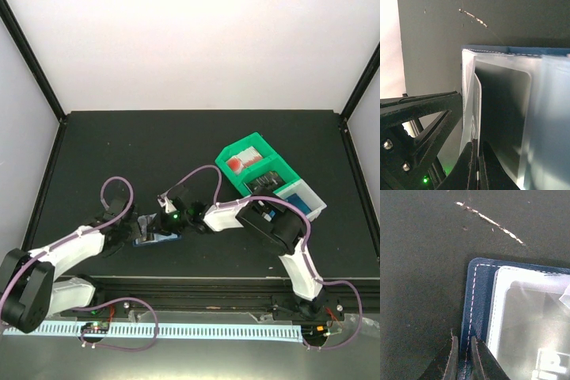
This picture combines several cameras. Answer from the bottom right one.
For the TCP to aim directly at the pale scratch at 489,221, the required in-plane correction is 13 mm to the right and 58 mm up.
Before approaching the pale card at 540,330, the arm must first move 40 mm to the right and 5 mm up.
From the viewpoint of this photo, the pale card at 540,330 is 100 mm away.
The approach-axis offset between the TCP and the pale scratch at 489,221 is 31 mm.
